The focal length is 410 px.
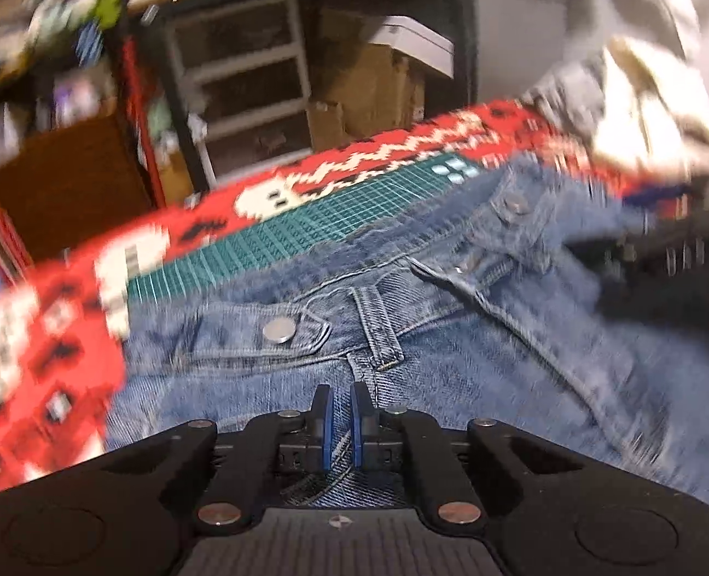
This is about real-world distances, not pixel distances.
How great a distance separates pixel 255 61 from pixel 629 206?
1317 millimetres

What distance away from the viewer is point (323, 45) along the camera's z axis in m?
1.26

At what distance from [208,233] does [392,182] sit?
154 millimetres

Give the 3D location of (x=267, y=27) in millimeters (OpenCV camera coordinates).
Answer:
(-290, -902, 1172)

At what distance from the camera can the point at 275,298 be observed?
0.730 ft

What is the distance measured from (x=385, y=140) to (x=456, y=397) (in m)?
0.31

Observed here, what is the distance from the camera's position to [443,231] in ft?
0.83

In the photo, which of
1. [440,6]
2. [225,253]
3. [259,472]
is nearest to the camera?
[259,472]

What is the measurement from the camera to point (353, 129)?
131.4 cm

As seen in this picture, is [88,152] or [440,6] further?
[440,6]

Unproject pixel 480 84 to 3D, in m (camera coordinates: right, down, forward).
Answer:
(0.434, -0.699, 1.228)

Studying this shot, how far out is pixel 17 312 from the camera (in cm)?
25.2

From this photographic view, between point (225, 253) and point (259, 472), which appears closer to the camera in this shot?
point (259, 472)

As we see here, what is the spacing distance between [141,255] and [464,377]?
254mm

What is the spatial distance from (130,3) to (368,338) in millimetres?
1003

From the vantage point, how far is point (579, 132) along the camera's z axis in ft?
1.19

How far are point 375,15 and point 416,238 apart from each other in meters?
1.28

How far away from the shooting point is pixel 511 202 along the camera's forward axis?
0.892 ft

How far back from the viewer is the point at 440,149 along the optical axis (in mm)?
377

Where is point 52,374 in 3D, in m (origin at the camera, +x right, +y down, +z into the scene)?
(-0.192, 0.054, 0.203)

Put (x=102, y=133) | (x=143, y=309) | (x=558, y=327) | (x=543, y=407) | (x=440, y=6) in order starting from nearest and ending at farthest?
1. (x=543, y=407)
2. (x=558, y=327)
3. (x=143, y=309)
4. (x=102, y=133)
5. (x=440, y=6)

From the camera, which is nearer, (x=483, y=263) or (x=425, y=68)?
(x=483, y=263)

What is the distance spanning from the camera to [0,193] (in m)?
0.88
